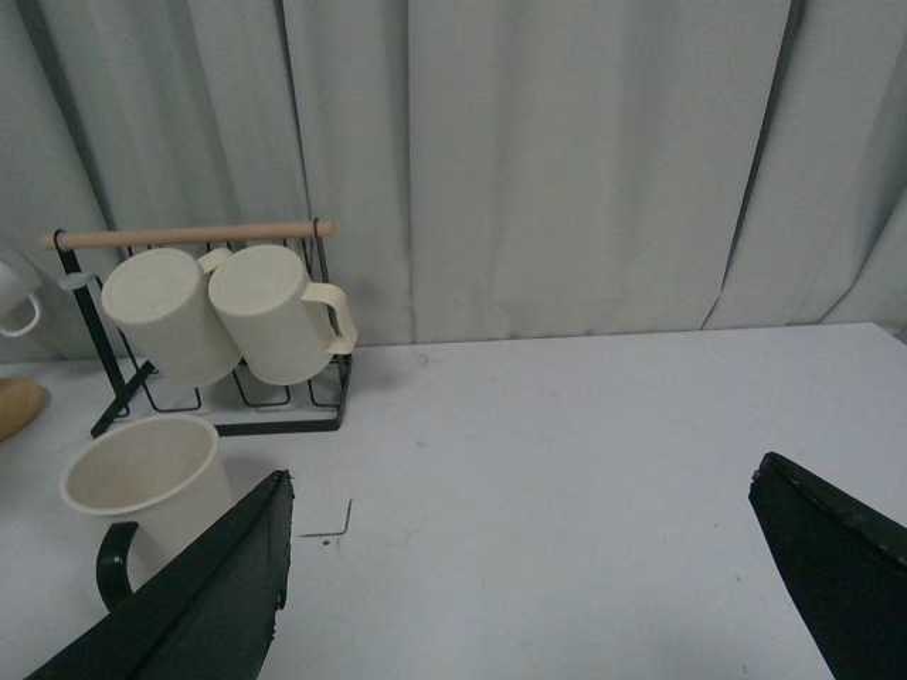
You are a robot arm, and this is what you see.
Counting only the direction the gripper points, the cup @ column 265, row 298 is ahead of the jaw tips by 30.7 cm.
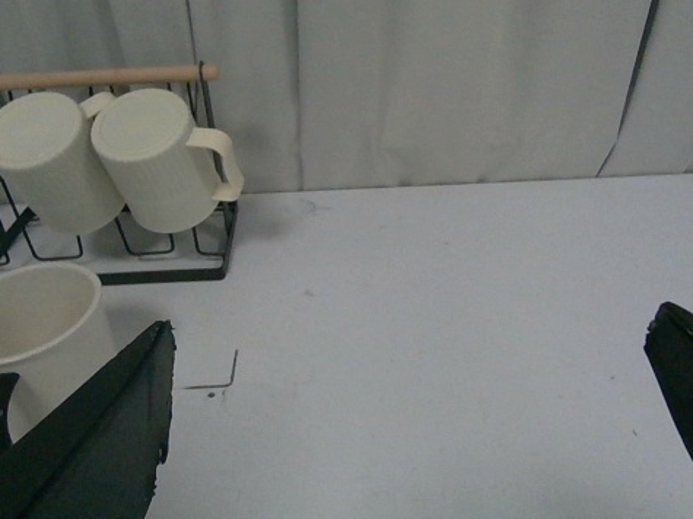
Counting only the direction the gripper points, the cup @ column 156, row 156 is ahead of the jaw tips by 30.0 cm.
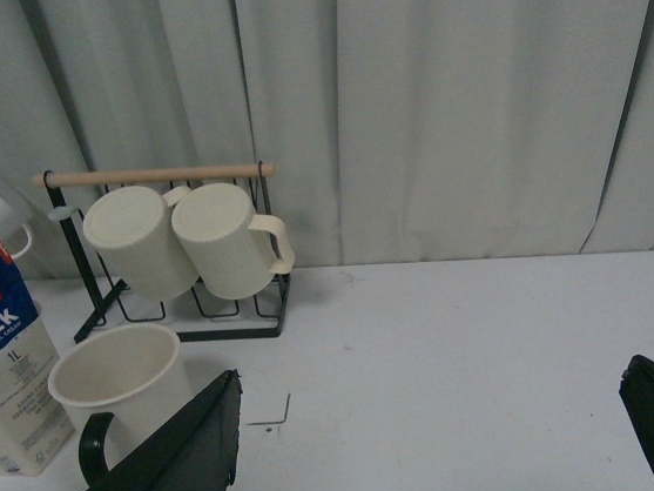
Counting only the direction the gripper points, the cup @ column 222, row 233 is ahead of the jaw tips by 30.2 cm.
